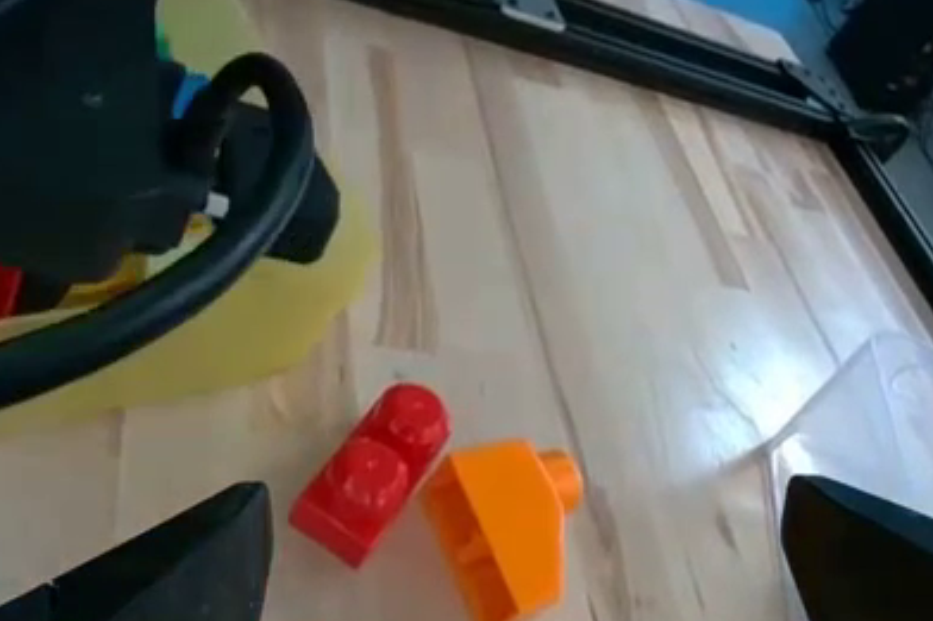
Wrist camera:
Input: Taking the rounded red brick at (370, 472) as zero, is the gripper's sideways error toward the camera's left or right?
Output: Right.
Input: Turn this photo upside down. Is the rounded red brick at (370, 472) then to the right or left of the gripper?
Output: Right.
